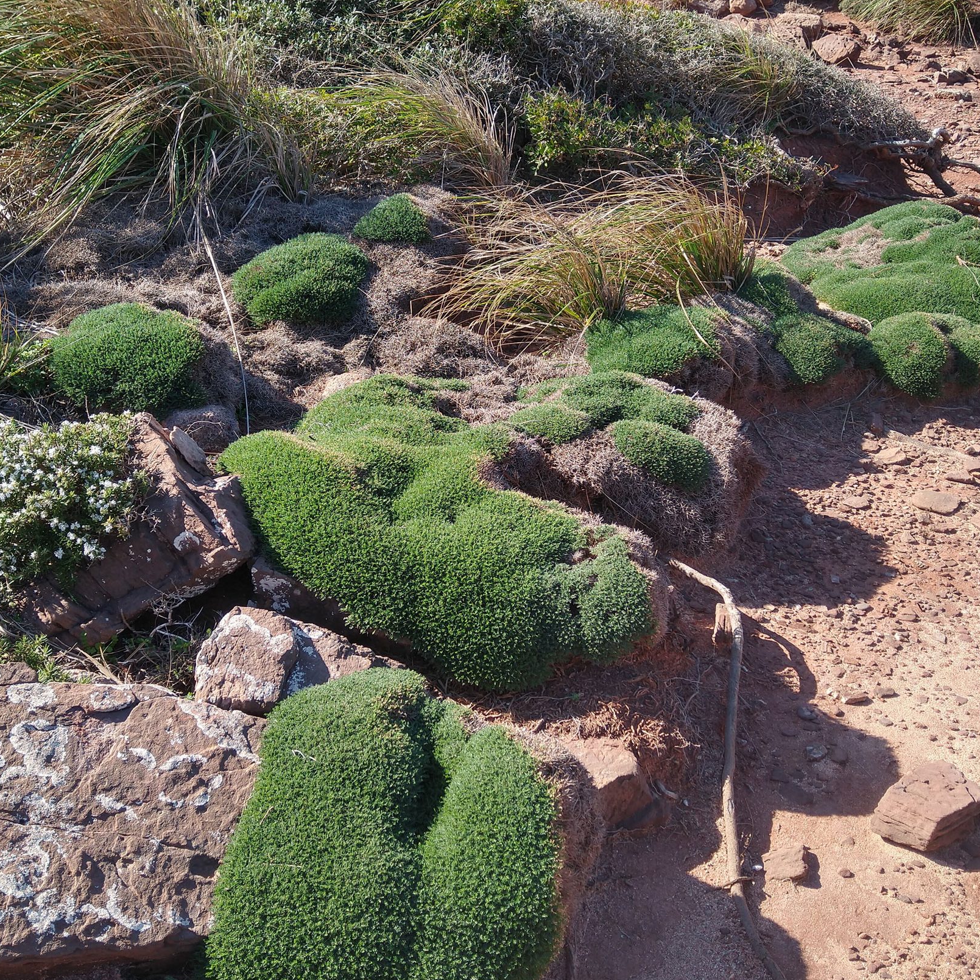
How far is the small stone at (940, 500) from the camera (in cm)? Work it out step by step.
Endpoints: (912, 496), (961, 507)
Actual size ≈ 23.1 cm
Size in the image = √((961 - 912)² + (507 - 496)²) = 50 px
Focal length ≈ 1000 px
Distance = focal length · actual size / size in the image = 1000 · 23.1 / 50 = 462.0 cm
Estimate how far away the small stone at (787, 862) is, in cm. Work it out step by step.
Endpoints: (762, 861), (807, 861)
Actual size ≈ 13.5 cm
Size in the image = 807 - 762 = 45 px
Distance = focal length · actual size / size in the image = 1000 · 13.5 / 45 = 300.0 cm
